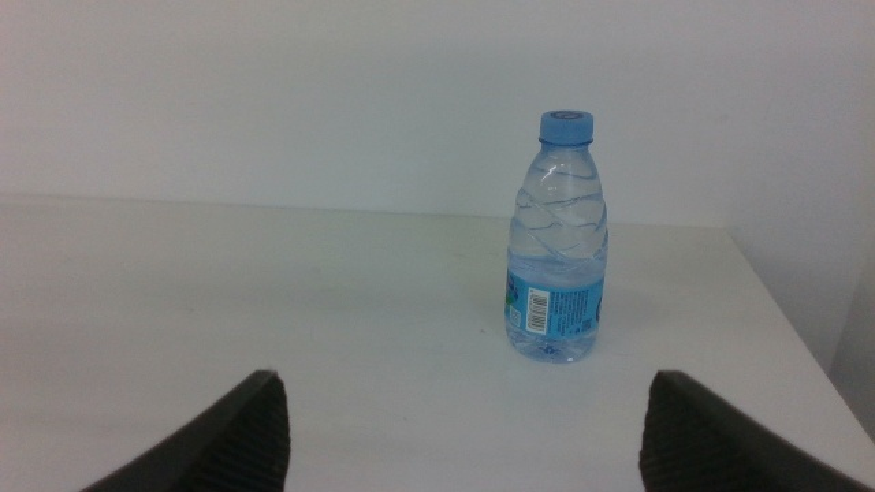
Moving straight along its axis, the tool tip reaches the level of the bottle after 261 mm.
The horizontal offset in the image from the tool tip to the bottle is 68 mm to the right.
